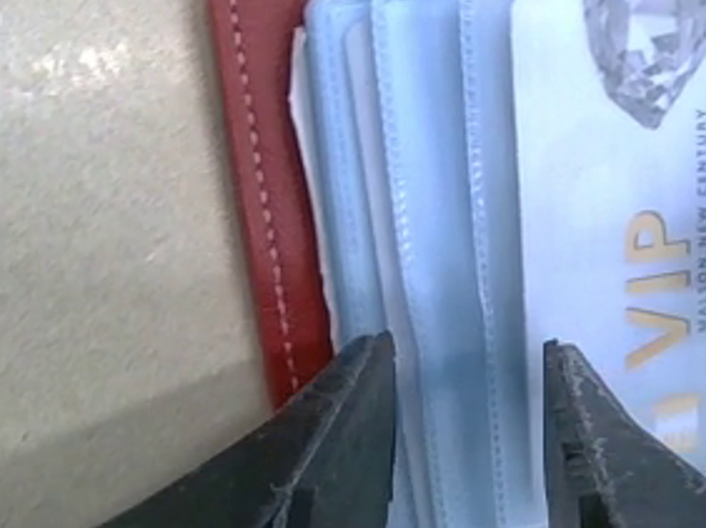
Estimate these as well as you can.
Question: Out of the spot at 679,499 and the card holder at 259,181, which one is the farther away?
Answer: The card holder at 259,181

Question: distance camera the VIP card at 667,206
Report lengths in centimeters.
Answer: 15.3 cm

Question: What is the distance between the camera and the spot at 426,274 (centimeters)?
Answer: 15.4 cm

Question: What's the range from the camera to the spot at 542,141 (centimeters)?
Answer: 14.7 cm

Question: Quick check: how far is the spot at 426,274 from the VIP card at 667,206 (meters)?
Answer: 0.041 m

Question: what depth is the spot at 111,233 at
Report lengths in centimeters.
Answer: 14.1 cm

